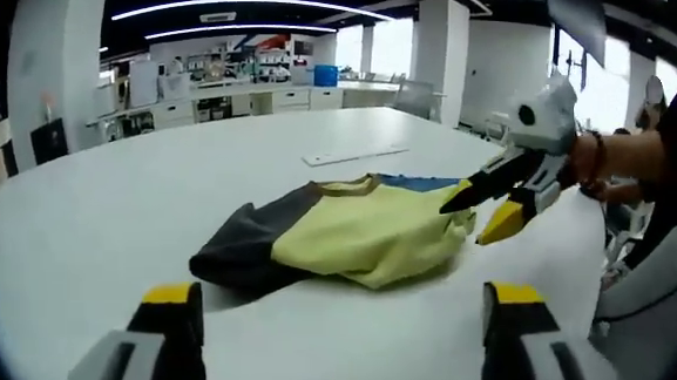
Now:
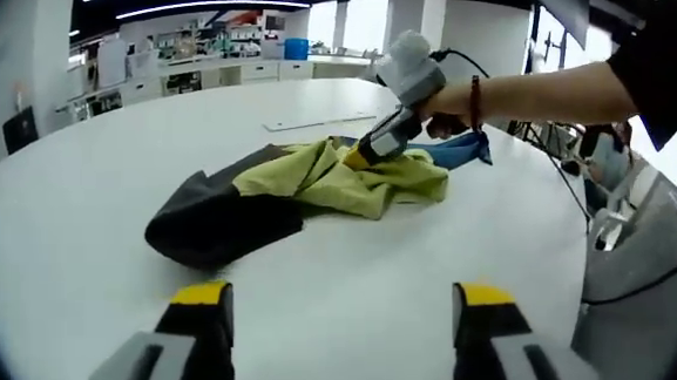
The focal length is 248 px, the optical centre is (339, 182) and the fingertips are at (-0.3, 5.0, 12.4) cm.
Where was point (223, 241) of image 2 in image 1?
[268, 275]
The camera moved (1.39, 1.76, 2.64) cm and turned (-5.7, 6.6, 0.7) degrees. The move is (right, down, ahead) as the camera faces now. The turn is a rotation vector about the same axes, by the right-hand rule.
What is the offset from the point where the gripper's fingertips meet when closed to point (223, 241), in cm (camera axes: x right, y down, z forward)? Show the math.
Match in image 1: (268, 275)
Lens distortion: too large to triangulate
Depth ≈ 20.3 cm
Right of the camera ≈ -10.5 cm
Down from the camera ≈ 5.3 cm
Offset = (right, down, depth) − fingertips = (-10.5, 5.3, 20.3) − (-0.3, 5.0, 12.4) = (-10.2, 0.3, 7.9) cm
Between the fingers? no
